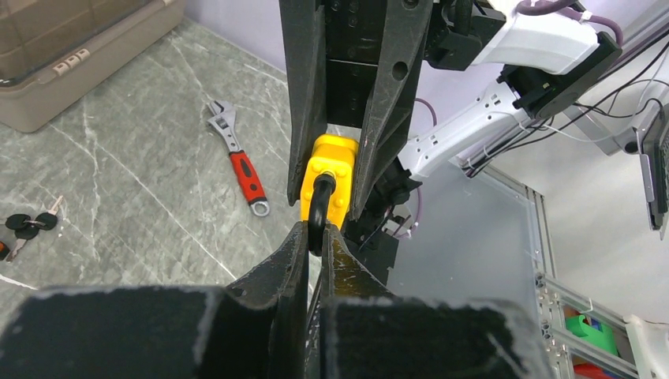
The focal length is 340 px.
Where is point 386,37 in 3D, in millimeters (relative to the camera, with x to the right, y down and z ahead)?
(27, -78, 172)

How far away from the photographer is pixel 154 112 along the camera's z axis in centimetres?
60.2

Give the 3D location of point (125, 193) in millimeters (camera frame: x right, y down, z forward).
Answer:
(-317, 2, 513)

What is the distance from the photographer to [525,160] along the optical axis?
101.5 centimetres

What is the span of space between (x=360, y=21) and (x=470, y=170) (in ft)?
2.58

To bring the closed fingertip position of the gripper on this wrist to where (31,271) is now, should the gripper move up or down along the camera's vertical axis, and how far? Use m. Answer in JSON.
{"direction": "down", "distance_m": 0.081}

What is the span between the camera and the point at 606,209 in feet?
3.76

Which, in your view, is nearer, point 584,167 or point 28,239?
point 28,239

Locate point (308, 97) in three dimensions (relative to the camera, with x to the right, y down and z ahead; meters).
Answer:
(-0.014, -0.051, 0.186)

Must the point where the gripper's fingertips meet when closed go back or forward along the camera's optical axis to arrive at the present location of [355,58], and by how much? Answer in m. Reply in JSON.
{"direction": "forward", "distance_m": 0.055}

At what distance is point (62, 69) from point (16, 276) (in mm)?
271

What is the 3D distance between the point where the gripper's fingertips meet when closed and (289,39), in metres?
0.11

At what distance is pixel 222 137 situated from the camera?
628 millimetres

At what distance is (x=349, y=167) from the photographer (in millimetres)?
171

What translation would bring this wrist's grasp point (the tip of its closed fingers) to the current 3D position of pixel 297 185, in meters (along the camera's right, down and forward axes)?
(-0.014, -0.021, 0.042)

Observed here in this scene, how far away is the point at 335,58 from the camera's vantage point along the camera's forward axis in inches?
8.18

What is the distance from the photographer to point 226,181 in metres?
0.59

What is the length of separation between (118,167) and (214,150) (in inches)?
6.09

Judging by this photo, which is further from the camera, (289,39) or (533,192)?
(533,192)

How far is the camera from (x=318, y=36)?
18.1cm

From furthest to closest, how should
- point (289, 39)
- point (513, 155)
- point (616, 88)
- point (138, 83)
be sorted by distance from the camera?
1. point (513, 155)
2. point (616, 88)
3. point (138, 83)
4. point (289, 39)

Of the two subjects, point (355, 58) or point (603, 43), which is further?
point (603, 43)

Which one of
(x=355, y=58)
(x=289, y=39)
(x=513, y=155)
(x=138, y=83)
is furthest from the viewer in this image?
(x=513, y=155)

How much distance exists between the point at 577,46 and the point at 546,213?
731 millimetres

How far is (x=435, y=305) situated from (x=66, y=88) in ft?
2.09

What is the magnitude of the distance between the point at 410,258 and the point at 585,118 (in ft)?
1.58

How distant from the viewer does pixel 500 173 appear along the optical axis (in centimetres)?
98.4
